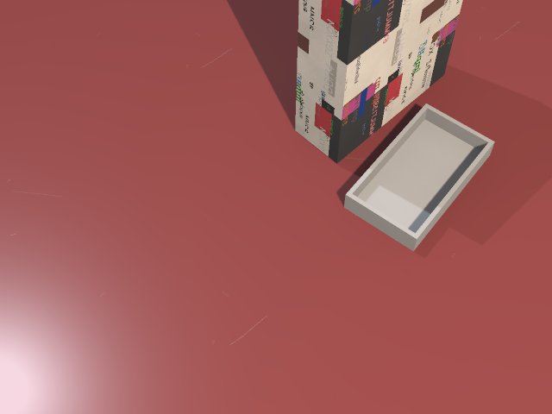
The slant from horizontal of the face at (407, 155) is 0 degrees.
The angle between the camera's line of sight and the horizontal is 57 degrees.
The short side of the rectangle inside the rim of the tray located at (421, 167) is 0.044 metres.
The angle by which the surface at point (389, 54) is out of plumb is 0 degrees.
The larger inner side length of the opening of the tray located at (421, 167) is 0.082 metres.
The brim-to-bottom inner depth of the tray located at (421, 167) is 0.011 metres.
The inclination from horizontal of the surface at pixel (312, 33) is 90 degrees.
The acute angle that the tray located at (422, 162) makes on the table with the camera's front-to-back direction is 38 degrees.
